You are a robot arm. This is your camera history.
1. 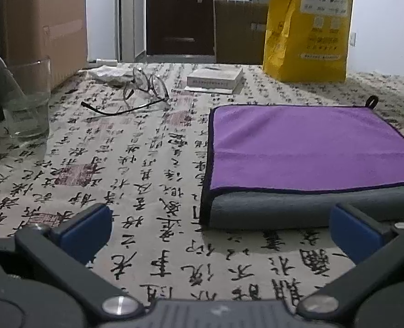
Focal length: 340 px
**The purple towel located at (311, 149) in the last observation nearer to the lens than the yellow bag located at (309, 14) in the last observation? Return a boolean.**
True

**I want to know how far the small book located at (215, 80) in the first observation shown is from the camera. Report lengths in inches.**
The depth is 25.5 inches.

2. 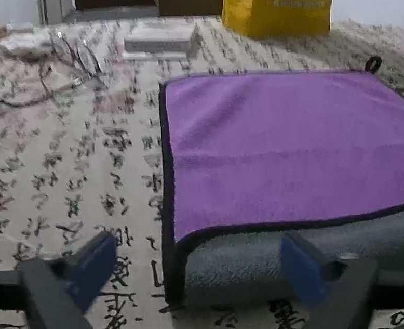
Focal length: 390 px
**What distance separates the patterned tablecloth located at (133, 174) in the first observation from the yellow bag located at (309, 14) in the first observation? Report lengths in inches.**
~20.4 inches

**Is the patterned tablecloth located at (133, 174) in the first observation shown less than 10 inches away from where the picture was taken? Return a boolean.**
False

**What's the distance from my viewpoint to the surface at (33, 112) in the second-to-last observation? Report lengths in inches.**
I'd say 16.6 inches.

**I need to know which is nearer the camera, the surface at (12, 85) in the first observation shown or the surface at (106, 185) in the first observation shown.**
The surface at (106, 185) in the first observation shown is in front.

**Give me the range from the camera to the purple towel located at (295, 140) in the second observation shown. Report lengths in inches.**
That's 12.9 inches.

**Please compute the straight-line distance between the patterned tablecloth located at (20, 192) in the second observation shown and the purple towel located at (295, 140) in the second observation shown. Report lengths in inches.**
Estimated: 9.0 inches.

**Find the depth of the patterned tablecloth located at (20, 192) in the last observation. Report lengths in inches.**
The depth is 10.5 inches.

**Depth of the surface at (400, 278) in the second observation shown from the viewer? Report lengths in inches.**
Roughly 3.4 inches.

